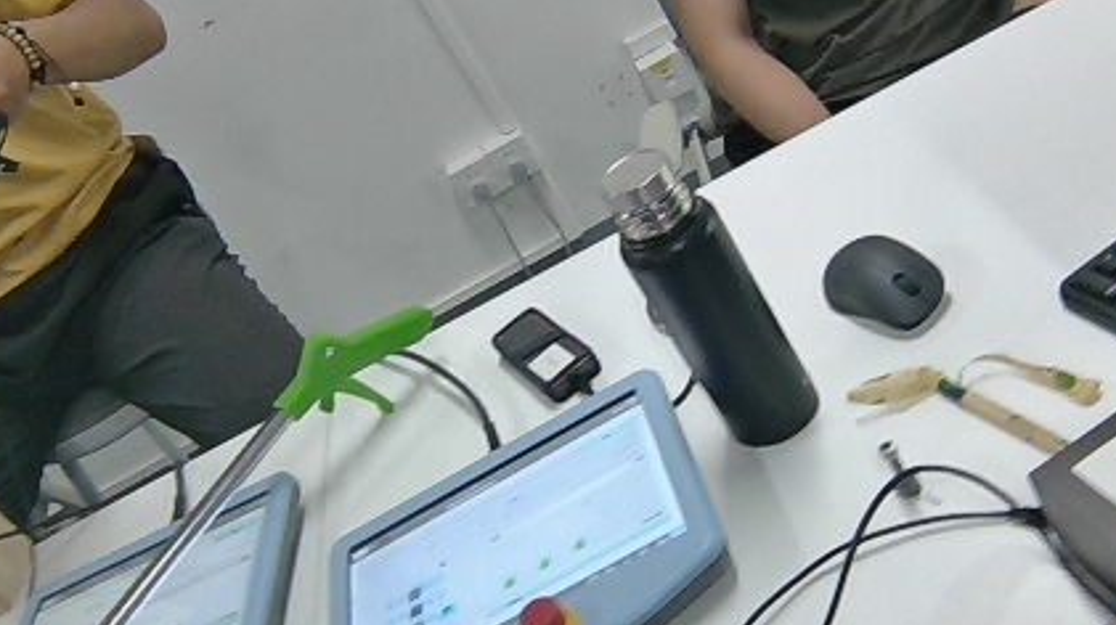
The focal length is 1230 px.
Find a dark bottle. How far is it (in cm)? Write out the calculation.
Location: (687, 266)
Edge pixels: (659, 322), (748, 274)
Size in the image = √((748 - 659)² + (322 - 274)²) = 101 px
Actual size ≈ 6.5 cm
Depth = focal length × actual size / size in the image = 1230 × 6.5 / 101 = 79.2 cm
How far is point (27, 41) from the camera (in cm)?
131.1
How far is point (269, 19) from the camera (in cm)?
224.2
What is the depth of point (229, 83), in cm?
229.1
